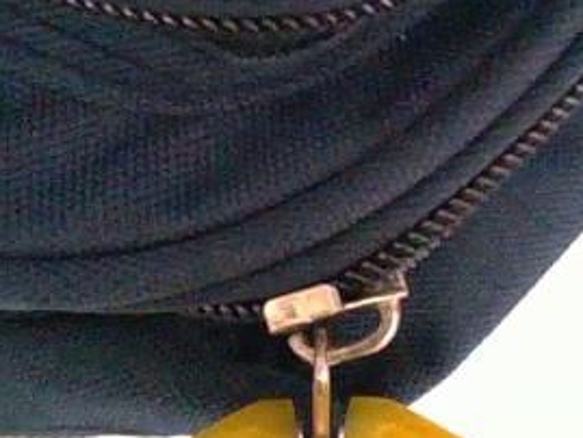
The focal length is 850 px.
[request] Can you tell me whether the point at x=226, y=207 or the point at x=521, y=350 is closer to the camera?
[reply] The point at x=226, y=207 is the nearer one.
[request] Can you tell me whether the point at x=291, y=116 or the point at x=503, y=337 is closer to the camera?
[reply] The point at x=291, y=116 is the nearer one.
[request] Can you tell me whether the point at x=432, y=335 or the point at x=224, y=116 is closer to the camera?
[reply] The point at x=224, y=116 is the nearer one.
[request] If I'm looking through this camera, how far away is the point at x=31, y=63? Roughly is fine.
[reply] Somewhere near 100 millimeters.
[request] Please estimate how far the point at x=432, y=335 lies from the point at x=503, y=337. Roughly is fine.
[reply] approx 90 millimeters
